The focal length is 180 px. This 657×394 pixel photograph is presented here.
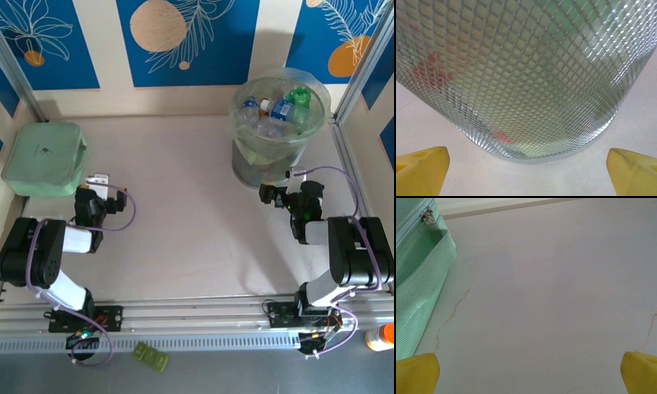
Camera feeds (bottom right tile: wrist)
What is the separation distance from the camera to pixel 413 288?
0.572 ft

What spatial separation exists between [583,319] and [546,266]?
0.306 ft

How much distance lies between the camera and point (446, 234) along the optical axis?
21.6cm

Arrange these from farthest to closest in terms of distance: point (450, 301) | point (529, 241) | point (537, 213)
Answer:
point (537, 213) → point (529, 241) → point (450, 301)

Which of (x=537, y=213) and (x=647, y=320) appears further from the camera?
(x=537, y=213)

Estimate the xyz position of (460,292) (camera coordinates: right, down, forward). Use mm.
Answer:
(-84, -5, 232)

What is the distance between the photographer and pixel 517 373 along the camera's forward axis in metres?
0.157

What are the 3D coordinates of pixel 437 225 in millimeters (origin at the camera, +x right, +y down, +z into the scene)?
(-115, -91, 235)

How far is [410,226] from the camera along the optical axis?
0.180 m

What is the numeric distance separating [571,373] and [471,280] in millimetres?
168

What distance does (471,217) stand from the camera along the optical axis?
37.8cm

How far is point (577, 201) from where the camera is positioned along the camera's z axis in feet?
1.210

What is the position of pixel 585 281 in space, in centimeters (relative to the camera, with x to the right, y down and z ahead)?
(7.0, -1.7, 21.8)

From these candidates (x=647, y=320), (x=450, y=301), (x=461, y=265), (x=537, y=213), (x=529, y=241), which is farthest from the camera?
(x=537, y=213)

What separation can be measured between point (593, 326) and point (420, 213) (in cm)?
22.1

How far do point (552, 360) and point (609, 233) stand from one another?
220 millimetres

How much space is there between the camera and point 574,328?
0.587ft

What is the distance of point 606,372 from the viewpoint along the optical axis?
0.488ft

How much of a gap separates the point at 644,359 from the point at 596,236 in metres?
0.238

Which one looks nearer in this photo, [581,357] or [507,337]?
[581,357]

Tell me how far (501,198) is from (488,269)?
228 millimetres

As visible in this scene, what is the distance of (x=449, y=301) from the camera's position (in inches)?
8.80
